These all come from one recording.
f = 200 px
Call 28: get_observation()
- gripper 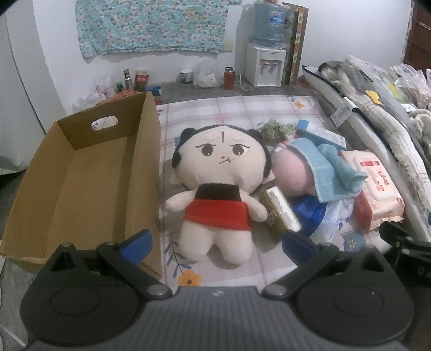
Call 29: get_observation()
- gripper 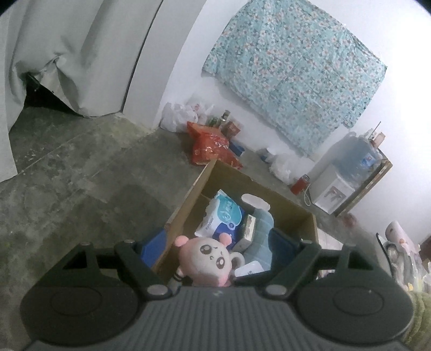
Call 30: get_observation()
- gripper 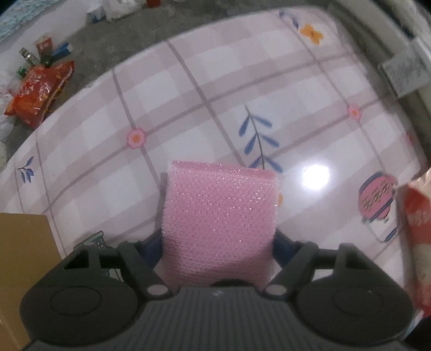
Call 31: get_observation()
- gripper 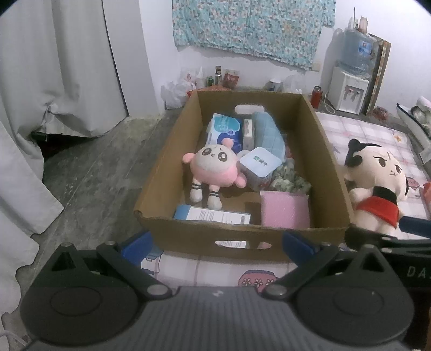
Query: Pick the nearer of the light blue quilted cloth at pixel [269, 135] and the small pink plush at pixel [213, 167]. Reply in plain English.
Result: The small pink plush is the nearer one.
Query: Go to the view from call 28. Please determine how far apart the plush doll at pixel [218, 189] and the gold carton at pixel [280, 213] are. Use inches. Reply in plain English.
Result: I'd say 3.6 inches.
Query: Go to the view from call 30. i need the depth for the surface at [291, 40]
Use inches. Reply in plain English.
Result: Somewhere near 7.1 inches.
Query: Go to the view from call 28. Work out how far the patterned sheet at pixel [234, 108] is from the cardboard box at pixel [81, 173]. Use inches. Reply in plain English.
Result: Estimated: 17.3 inches.
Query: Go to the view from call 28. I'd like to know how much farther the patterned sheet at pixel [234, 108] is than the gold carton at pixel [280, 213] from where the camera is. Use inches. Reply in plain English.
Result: 10.3 inches behind.
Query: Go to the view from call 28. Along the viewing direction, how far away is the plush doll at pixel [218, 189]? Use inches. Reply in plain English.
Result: Maybe 10.4 inches.
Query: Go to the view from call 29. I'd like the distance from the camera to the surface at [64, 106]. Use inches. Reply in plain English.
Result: About 42.8 inches.
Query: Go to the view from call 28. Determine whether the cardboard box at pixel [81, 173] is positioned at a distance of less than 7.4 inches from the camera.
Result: no
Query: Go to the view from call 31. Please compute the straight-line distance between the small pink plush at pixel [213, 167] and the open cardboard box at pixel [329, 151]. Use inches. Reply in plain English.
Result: Just about 8.1 inches.
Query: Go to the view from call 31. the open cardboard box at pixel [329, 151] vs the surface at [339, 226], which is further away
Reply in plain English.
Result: The open cardboard box at pixel [329, 151] is the more distant one.
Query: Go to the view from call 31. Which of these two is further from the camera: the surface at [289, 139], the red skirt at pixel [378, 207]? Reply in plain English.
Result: That would be the surface at [289, 139].
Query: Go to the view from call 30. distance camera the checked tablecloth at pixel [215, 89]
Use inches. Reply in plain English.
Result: That's 6.9 inches.
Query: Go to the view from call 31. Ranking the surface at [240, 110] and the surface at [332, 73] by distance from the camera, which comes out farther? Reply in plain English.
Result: Probably the surface at [332, 73].
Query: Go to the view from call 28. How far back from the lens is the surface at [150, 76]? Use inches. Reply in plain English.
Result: Around 60.8 inches.
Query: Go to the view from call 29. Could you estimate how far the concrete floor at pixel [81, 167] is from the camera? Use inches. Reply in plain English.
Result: Around 33.7 inches.
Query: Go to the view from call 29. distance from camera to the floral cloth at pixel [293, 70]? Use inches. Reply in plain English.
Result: 54.4 inches or so.
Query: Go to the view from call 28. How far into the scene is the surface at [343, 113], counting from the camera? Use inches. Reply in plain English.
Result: It's about 17.1 inches away.
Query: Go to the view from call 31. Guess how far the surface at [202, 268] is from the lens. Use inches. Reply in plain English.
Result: I'd say 11.9 inches.
